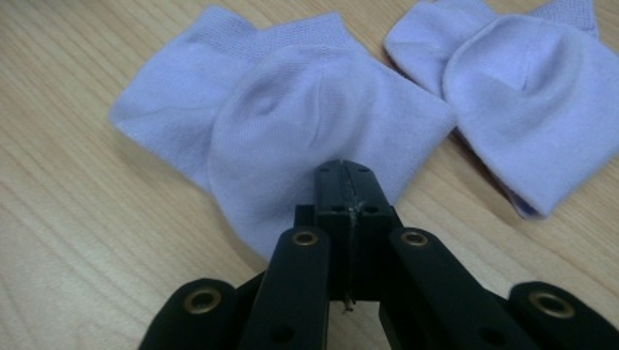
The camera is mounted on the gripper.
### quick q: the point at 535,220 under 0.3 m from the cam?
Yes.

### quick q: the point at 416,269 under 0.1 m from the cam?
Yes.

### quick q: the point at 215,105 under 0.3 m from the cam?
Yes.

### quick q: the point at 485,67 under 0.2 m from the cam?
Yes.

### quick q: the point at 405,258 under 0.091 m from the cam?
Yes.

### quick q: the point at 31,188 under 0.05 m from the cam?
No.

